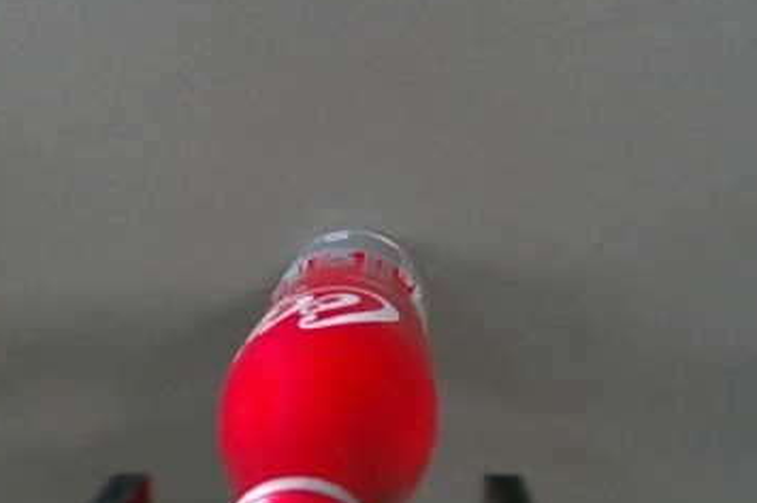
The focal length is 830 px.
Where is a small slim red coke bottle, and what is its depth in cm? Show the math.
Position in the image: (331, 401)
Edges: (220, 436), (408, 494)
Span in the image = sqrt((408 - 220)^2 + (494 - 436)^2) = 197 px
True span ≈ 4.0 cm
Depth = focal length * true span / span in the image = 830 * 4.0 / 197 = 16.9 cm
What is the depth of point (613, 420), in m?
0.306
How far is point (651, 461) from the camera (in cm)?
30.9
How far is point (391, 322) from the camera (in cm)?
19.5
